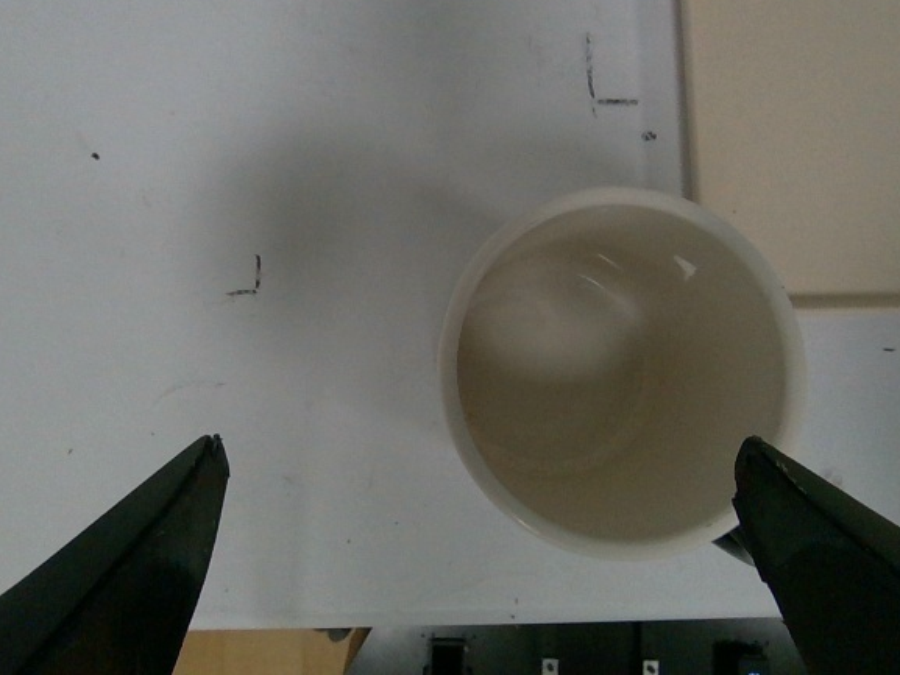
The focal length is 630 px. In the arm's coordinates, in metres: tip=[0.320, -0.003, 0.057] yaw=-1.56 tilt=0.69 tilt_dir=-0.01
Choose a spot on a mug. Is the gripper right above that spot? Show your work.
Mug: at (623, 371)
Going straight down, the gripper lands at: (441, 431)
Gap right in the image ≈ 0.075 m
Gap up in the image ≈ 0.021 m
Image right, in the arm's axes = (cos(yaw), sin(yaw)) = (cos(-1.56), sin(-1.56)) = (0.011, -1.000)
Image up, in the arm's axes = (-sin(yaw), cos(yaw)) = (1.000, 0.011)
Move = gap right × image right + gap up × image up = 0.075 × (0.011, -1.000) + 0.021 × (1.000, 0.011) = (0.022, -0.075) m
Goal = tip + move = (0.320, -0.003) + (0.022, -0.075) = (0.342, -0.078) m
Length of the move = √(0.022² + (-0.075)²) = 0.078 m
Lined up (within 0.02 m)? 0.078 ≥ 0.02, so no
